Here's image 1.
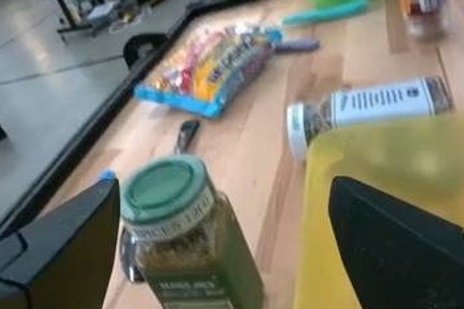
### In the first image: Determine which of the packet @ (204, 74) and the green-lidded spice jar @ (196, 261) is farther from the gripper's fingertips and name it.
the packet

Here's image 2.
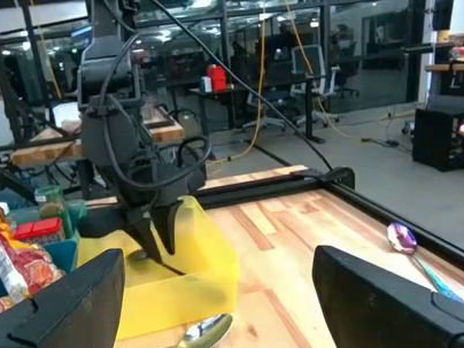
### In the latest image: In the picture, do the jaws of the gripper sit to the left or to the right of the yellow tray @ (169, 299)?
right

